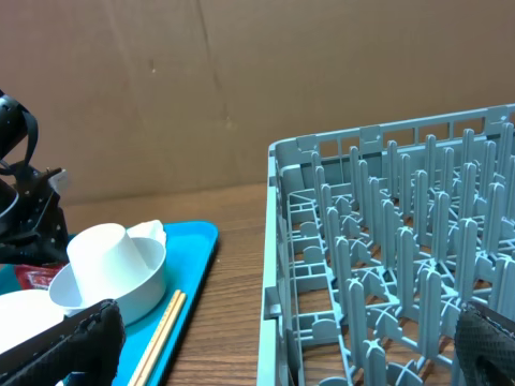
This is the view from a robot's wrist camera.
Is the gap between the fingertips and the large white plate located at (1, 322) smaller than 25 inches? Yes.
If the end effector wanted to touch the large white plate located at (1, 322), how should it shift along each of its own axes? Left by 12.2 inches, down by 8.3 inches and forward by 8.1 inches.
